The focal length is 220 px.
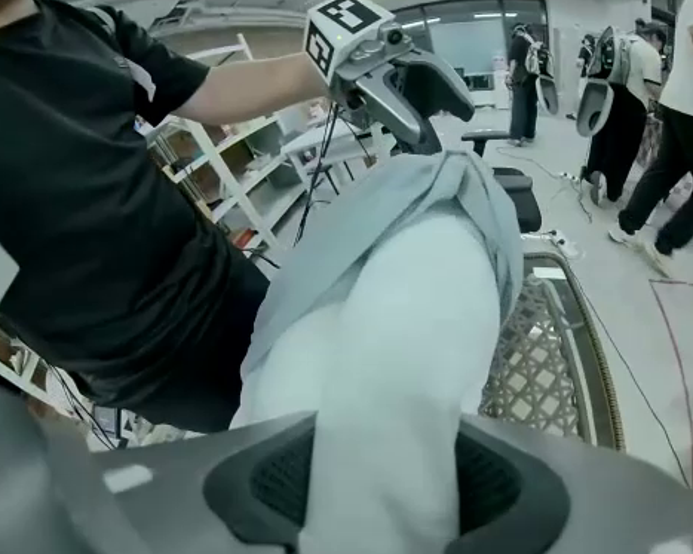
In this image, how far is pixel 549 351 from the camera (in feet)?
0.832

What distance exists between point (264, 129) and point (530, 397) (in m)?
3.005

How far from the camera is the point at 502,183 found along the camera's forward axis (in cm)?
57.4

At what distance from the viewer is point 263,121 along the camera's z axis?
2073 mm

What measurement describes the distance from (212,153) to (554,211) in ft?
8.918

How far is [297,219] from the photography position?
8.108ft

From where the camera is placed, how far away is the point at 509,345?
0.293 meters

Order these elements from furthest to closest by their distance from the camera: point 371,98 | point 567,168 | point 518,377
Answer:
point 567,168, point 518,377, point 371,98

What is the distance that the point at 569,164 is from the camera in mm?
1565

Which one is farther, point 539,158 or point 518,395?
point 539,158

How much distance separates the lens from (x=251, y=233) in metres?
2.118

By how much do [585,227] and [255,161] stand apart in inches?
121.63

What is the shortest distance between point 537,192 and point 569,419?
6.747 feet

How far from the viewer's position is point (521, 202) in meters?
0.739

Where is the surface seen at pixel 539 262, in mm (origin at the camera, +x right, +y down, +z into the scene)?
(386, -40, 354)

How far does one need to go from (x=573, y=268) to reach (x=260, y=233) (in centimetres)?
248.0

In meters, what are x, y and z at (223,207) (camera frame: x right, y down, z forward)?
(-1.061, -0.605, 1.835)

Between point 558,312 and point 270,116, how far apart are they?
9.258ft

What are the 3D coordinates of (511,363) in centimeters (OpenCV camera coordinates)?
(25.5, 13.2, 27.4)

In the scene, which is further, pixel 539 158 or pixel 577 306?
pixel 539 158

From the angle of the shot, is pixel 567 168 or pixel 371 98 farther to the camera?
pixel 567 168

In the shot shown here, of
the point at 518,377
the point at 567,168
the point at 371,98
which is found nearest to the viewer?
the point at 371,98

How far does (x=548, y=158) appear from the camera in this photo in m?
1.757
